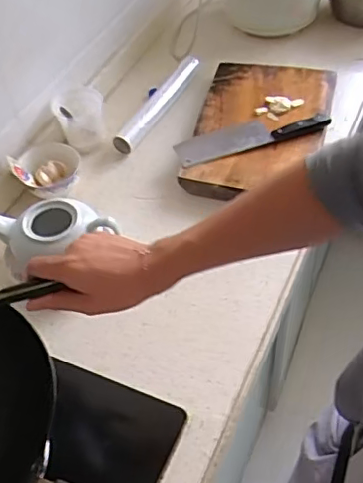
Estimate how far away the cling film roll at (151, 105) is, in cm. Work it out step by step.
Opposite edges: (196, 57), (117, 151)
True size ~ 25.9 cm
Apparent size = sqrt((196 - 117)**2 + (151 - 57)**2) = 123 px
Focal length ~ 550 px
Depth = focal length * true size / apparent size = 550 * 25.9 / 123 = 115.8 cm
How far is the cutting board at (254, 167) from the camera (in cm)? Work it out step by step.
Opposite edges: (186, 139), (323, 139)
True size ~ 27.3 cm
Apparent size = 323 - 186 = 137 px
Depth = focal length * true size / apparent size = 550 * 27.3 / 137 = 109.6 cm
